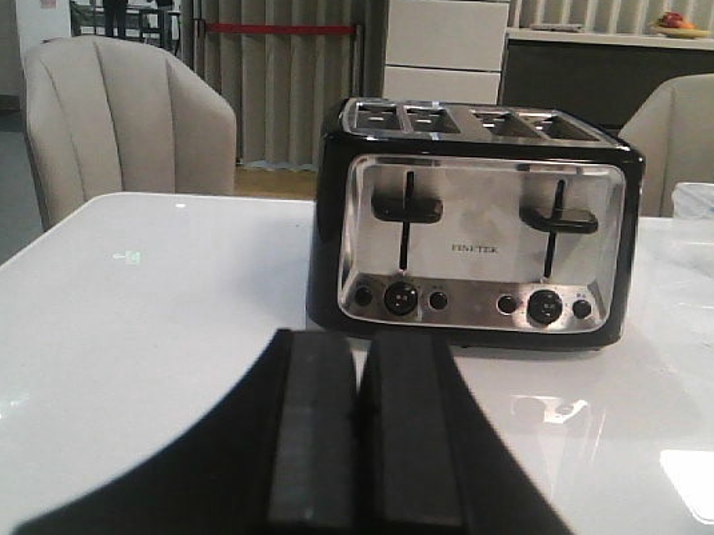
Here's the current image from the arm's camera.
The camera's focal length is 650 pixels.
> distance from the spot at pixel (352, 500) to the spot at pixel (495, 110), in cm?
63.2 centimetres or so.
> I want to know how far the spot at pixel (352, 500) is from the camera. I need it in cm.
It's roughly 7.8 centimetres from the lens.
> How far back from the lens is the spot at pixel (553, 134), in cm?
Maybe 61.6 centimetres.
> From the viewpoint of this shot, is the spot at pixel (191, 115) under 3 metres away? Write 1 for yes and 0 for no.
1
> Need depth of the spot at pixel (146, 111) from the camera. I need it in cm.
I'd estimate 154.0 centimetres.
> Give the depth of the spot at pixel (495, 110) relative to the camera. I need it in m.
Depth: 0.664 metres.
